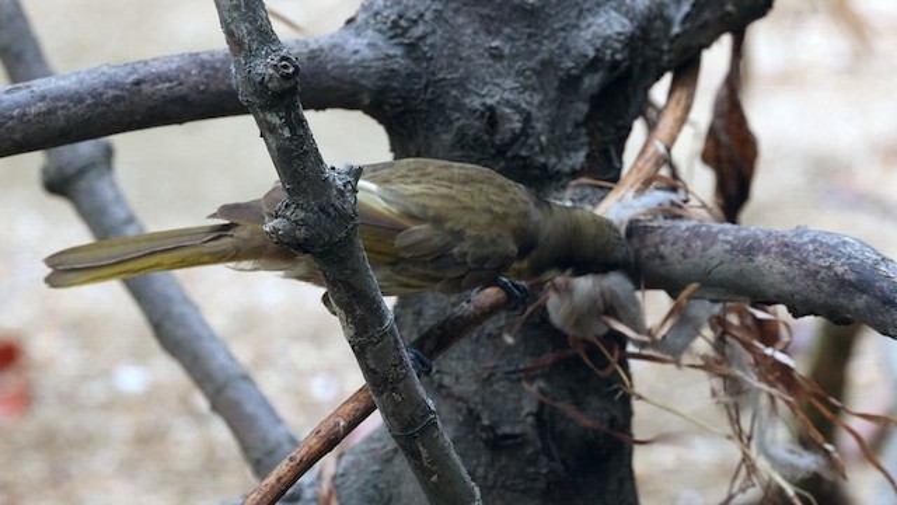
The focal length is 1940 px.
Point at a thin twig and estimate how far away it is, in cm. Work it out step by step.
Location: (659, 135)
Edge pixels: (603, 213), (700, 56)
Apparent size = √((700 - 603)² + (213 - 56)²) = 185 px
Actual size ≈ 5.4 cm
Depth = focal length × actual size / apparent size = 1940 × 5.4 / 185 = 56.6 cm
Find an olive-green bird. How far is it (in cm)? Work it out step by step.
Location: (394, 234)
Edge pixels: (45, 260), (613, 226)
Apparent size = √((613 - 45)² + (260 - 226)²) = 569 px
Actual size ≈ 15.2 cm
Depth = focal length × actual size / apparent size = 1940 × 15.2 / 569 = 51.8 cm
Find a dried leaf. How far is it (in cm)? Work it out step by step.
Location: (730, 140)
Edge pixels: (730, 222), (733, 34)
Apparent size = √((733 - 730)² + (222 - 34)²) = 188 px
Actual size ≈ 5.8 cm
Depth = focal length × actual size / apparent size = 1940 × 5.8 / 188 = 59.9 cm
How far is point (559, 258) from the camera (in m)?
0.529
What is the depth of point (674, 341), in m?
0.528
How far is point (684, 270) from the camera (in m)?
0.496
